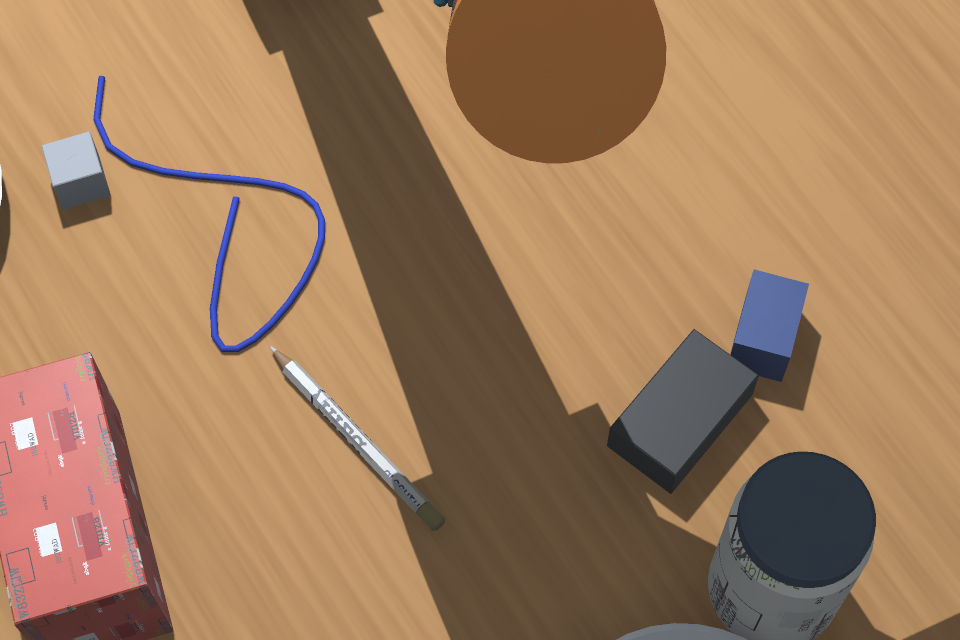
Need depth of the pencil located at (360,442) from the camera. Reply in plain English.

The range from the camera to the pencil located at (360,442) is 93.2 centimetres.

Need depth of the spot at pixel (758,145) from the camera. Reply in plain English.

The range from the camera to the spot at pixel (758,145) is 101.3 centimetres.

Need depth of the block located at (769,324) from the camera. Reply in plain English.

The range from the camera to the block located at (769,324) is 93.3 centimetres.

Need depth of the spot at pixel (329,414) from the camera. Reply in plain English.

The range from the camera to the spot at pixel (329,414) is 93.9 centimetres.

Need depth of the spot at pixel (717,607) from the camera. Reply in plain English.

The range from the camera to the spot at pixel (717,607) is 89.0 centimetres.

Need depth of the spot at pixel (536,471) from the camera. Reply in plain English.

The range from the camera to the spot at pixel (536,471) is 93.4 centimetres.

